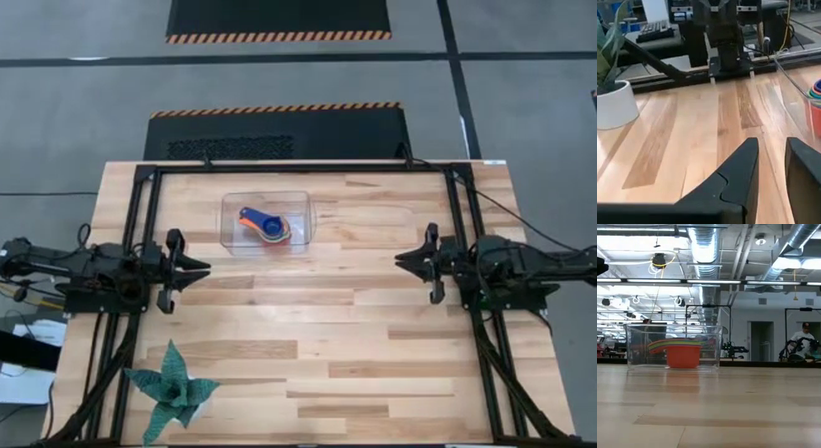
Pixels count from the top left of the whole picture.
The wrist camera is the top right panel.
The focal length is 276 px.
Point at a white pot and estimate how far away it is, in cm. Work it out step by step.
Pixel: (611, 106)
Endpoints: (607, 91), (618, 126)
Size in pixels = √((618 − 607)² + (126 − 91)²) = 37 px
True size ≈ 7.6 cm
Depth = focal length × true size ÷ size in pixels = 276 × 7.6 ÷ 37 = 56.7 cm
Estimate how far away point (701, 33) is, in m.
1.086
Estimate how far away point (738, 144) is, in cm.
44.4
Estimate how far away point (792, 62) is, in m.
0.771
